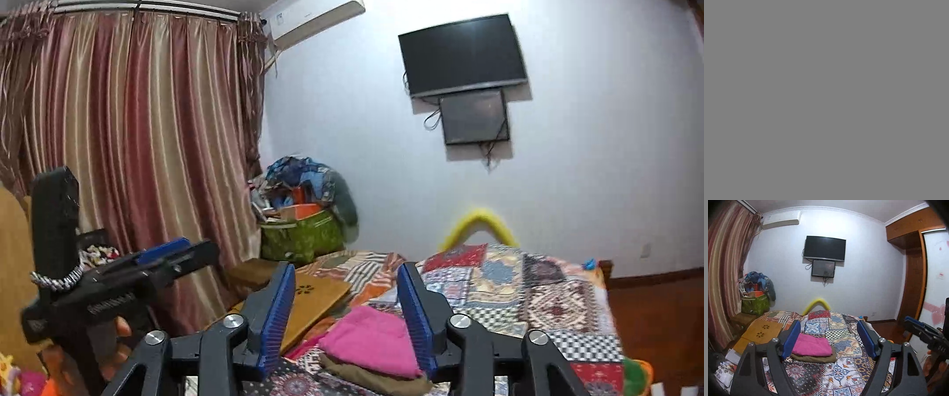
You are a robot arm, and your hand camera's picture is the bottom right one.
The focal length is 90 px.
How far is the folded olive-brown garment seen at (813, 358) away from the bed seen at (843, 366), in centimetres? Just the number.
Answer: 17.4
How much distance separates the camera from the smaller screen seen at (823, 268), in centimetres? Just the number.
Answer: 155.8
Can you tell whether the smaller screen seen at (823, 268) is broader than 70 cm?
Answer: No
